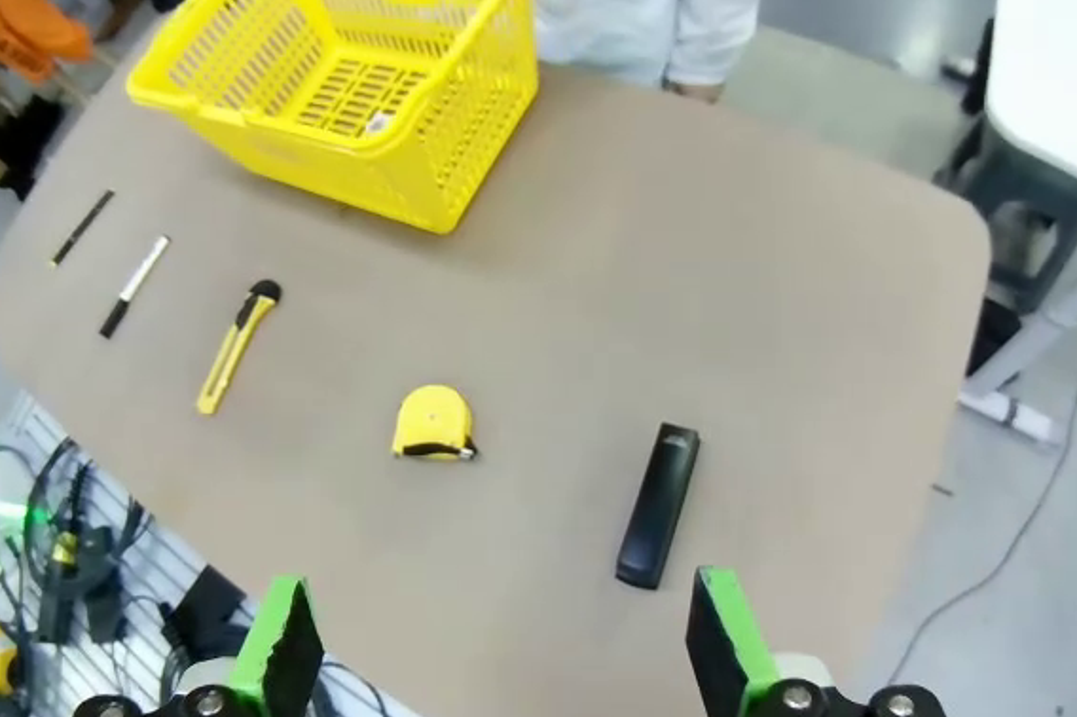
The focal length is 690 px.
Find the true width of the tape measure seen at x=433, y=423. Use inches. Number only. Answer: 2.5
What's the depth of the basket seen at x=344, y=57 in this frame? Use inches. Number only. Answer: 29.1
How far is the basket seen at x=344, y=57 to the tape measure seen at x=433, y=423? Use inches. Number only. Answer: 18.7
